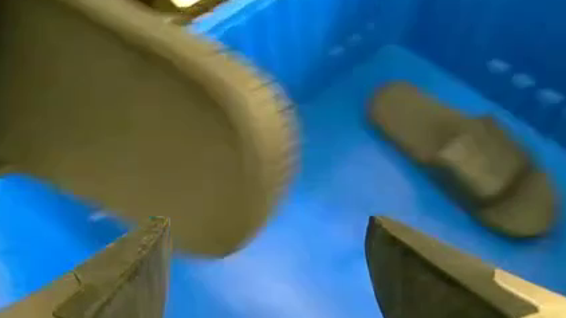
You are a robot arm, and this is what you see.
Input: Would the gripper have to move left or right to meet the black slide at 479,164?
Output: right
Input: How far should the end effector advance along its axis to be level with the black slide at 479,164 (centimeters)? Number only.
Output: 32.7
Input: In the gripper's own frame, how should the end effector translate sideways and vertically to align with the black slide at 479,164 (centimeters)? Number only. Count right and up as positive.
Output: [24.6, -11.0]
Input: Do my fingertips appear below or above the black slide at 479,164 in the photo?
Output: below
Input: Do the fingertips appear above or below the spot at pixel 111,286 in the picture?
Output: above
